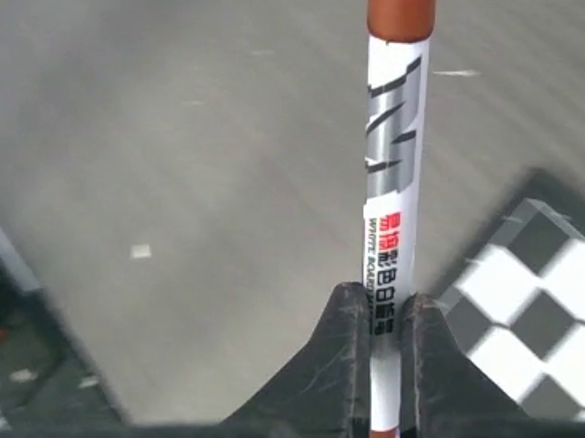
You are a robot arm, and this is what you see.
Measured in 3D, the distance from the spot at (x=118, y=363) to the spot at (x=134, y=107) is 21.3 cm.
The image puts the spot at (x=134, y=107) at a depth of 60.9 cm.
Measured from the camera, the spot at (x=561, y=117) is 41.6 cm away.
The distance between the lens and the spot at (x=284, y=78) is 53.1 cm.
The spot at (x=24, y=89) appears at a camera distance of 68.2 cm.
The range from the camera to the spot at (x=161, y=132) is 59.1 cm.
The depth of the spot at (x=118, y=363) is 59.1 cm.
